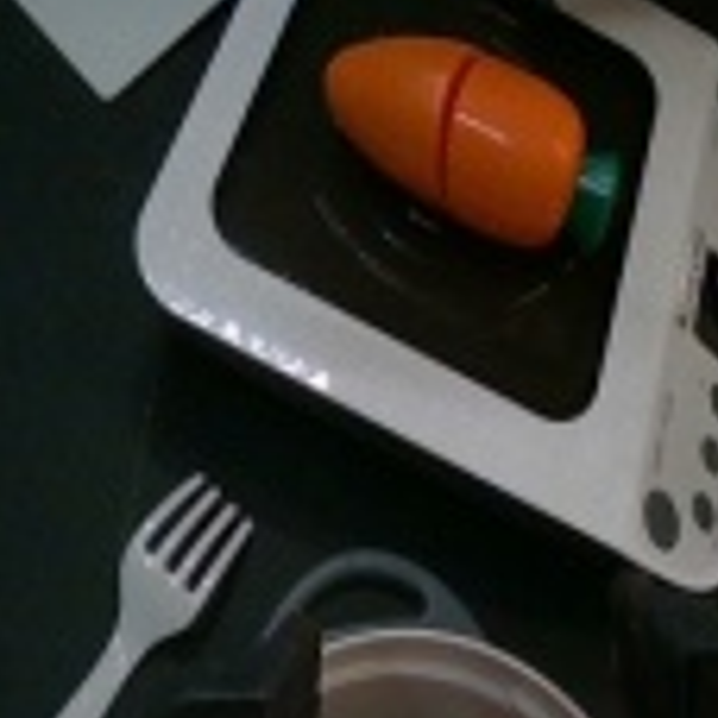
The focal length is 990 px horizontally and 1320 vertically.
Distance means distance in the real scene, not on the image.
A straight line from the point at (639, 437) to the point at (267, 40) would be 13 centimeters long.
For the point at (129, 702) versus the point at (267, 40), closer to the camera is the point at (129, 702).
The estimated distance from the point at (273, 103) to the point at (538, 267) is 8 centimeters.
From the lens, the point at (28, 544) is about 25 centimeters away.
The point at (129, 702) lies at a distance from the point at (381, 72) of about 13 centimeters.
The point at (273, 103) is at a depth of 27 centimeters.
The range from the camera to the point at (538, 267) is 26 centimeters.
